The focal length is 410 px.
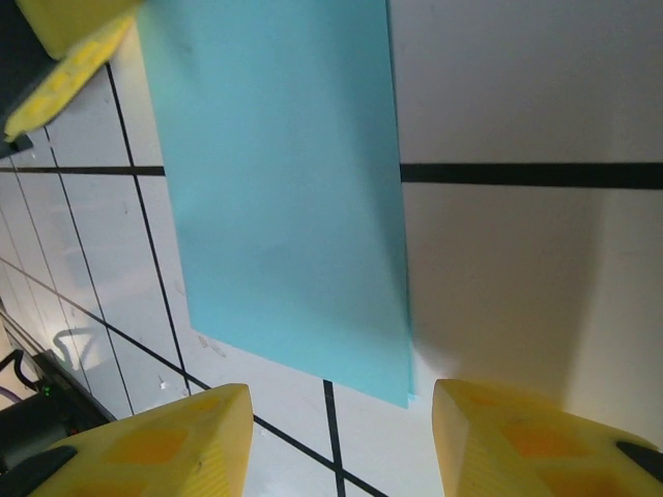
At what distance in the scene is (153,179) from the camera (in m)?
0.160

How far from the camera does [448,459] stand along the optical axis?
0.271 feet

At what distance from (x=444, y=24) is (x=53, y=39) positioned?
9.9cm

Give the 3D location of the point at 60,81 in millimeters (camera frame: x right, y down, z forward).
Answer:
(-79, -50, 118)

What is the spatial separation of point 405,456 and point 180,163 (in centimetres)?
11.9

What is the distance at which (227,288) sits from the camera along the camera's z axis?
5.84 inches

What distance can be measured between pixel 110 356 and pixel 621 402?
0.977 feet

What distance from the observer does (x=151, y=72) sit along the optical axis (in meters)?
0.139

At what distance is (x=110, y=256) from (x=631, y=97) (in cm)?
23.0

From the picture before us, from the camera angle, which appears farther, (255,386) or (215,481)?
(255,386)

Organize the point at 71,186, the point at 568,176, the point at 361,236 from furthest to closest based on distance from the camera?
the point at 71,186 > the point at 361,236 > the point at 568,176

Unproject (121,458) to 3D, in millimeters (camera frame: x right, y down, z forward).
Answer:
(-33, 32, 64)

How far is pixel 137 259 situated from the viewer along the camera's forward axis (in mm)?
196

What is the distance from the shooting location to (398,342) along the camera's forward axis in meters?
0.102

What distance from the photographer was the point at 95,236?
22.6 cm

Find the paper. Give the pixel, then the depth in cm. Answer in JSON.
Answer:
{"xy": [285, 198], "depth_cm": 11.4}

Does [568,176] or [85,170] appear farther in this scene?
[85,170]

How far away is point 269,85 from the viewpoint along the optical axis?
104mm
